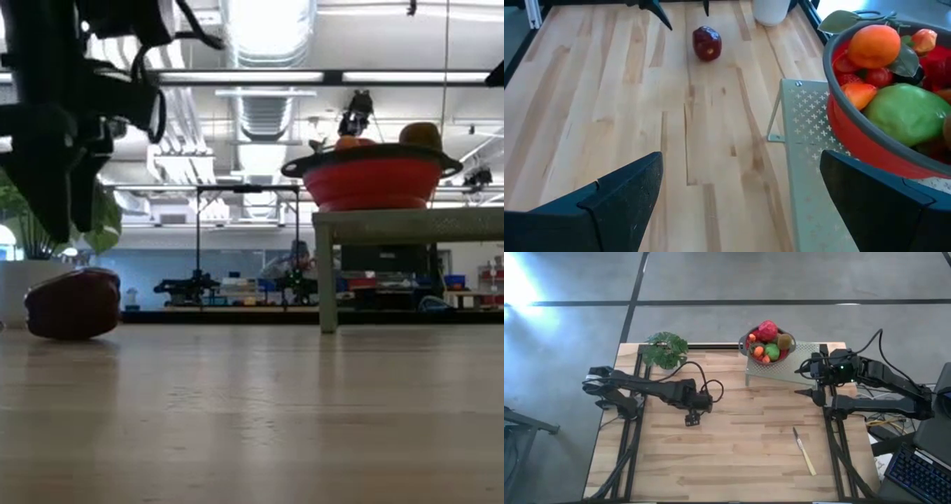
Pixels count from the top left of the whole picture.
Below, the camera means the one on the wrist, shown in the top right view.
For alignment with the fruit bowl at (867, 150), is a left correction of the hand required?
no
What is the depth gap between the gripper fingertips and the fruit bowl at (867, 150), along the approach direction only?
9.7 centimeters
